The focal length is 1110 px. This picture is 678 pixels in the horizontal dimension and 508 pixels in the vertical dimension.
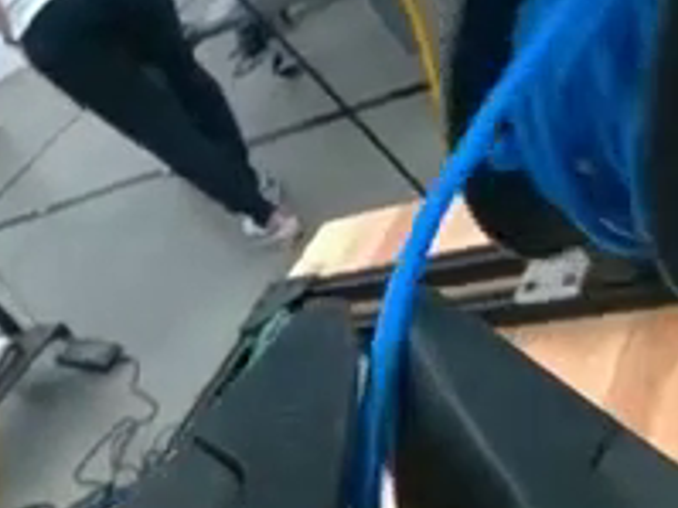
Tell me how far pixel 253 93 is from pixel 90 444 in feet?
5.566

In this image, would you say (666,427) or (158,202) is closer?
(666,427)

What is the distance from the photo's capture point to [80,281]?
374.8 centimetres

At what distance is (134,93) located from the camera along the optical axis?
111.23 inches

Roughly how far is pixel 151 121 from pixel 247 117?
3.496ft

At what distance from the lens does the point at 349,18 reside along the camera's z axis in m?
3.989

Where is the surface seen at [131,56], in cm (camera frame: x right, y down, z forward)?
(-54.2, -51.4, 281.0)

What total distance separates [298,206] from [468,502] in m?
3.059

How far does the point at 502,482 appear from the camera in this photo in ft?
0.240

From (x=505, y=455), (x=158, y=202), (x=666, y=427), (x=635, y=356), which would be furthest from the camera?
(x=158, y=202)

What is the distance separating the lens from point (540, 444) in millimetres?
73

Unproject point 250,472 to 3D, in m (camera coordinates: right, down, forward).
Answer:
(-0.005, 0.013, 0.068)

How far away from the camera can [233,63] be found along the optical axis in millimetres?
4290

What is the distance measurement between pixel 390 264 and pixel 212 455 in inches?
33.68

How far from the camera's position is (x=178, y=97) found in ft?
9.546

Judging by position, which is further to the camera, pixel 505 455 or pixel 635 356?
pixel 635 356

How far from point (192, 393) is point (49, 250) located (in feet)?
5.548

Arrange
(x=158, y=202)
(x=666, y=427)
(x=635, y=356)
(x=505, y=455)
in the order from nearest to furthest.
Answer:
1. (x=505, y=455)
2. (x=666, y=427)
3. (x=635, y=356)
4. (x=158, y=202)

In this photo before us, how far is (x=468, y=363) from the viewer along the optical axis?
0.087 meters

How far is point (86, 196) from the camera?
443.9 centimetres

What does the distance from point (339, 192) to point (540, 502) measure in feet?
9.779

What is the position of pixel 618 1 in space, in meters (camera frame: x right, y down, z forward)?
(0.040, -0.036, 0.156)
